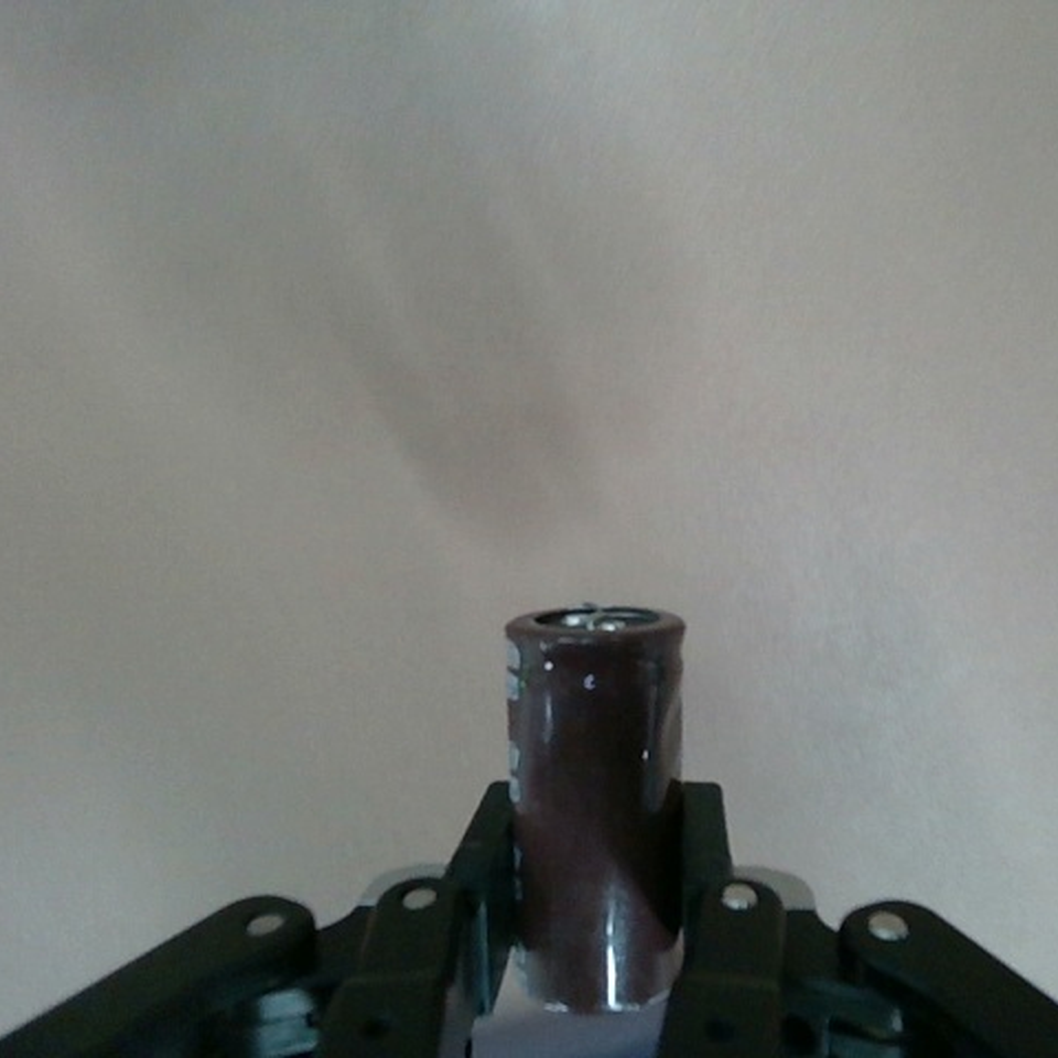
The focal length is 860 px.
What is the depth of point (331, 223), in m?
0.218
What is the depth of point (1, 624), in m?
0.252
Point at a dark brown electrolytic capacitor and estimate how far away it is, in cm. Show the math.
Pixel: (594, 750)
Edge pixels: (595, 605), (595, 1010)
Size in pixels = 1010 − 605 = 405 px
Actual size ≈ 6.3 cm
Depth = focal length × actual size / size in pixels = 860 × 6.3 / 405 = 13.4 cm
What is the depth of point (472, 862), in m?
0.130
